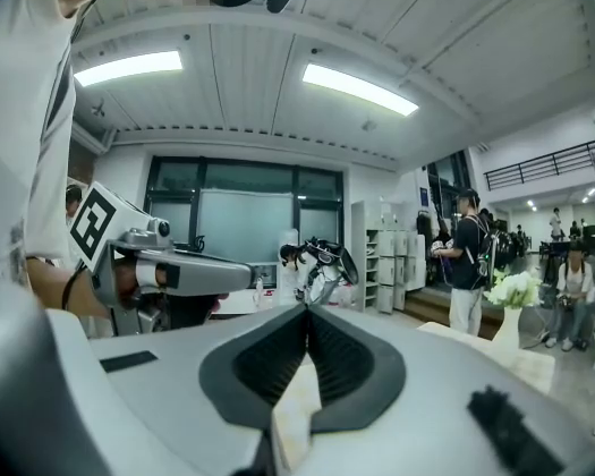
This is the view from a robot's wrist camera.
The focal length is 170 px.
The distance separating the surface at [195, 202] and the surface at [198, 289] is roughly two hundred ninety-five centimetres.
Between the surface at [402, 321] and the surface at [193, 187], the one that lies farther from the camera is the surface at [193, 187].
From the look of it, the surface at [198, 289] is thirteen centimetres from the camera.
In camera coordinates, the surface at [195, 202] has a depth of two hundred fifty-five centimetres.
